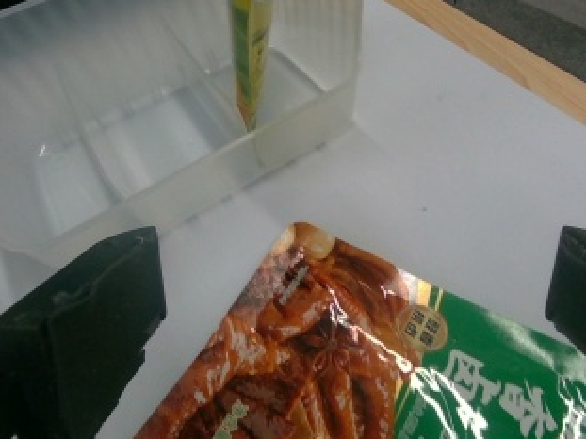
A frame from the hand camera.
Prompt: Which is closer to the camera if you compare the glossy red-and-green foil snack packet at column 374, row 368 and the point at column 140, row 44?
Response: the glossy red-and-green foil snack packet at column 374, row 368

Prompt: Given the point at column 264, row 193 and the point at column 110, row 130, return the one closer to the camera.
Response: the point at column 264, row 193

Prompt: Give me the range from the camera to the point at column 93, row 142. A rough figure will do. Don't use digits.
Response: thirty-two centimetres

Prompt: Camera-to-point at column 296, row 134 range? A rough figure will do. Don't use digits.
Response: twenty-six centimetres

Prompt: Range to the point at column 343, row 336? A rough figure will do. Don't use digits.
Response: twenty centimetres

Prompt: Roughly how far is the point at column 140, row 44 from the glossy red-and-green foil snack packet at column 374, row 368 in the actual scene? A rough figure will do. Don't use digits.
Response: twenty-seven centimetres

